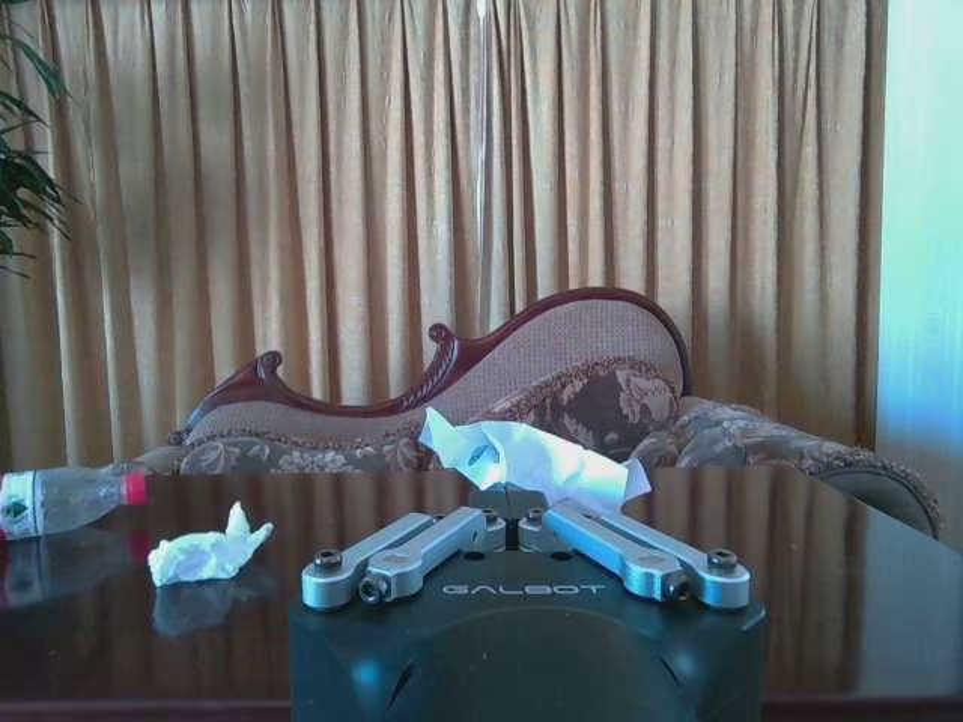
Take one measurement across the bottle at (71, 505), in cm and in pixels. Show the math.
True size ≈ 5.7 cm
Edge pixels: (68, 468), (74, 528)
Apparent size = √((74 - 68)² + (528 - 468)²) = 60 px
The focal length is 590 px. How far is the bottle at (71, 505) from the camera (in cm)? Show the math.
Distance from the camera = focal length · true size / apparent size = 590 · 5.7 / 60 = 56.0 cm
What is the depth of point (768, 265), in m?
2.402
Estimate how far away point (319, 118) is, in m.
2.357
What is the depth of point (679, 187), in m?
2.393
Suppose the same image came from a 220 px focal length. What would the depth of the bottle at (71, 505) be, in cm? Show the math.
Distance from the camera = focal length · true size / apparent size = 220 · 5.7 / 60 = 20.9 cm
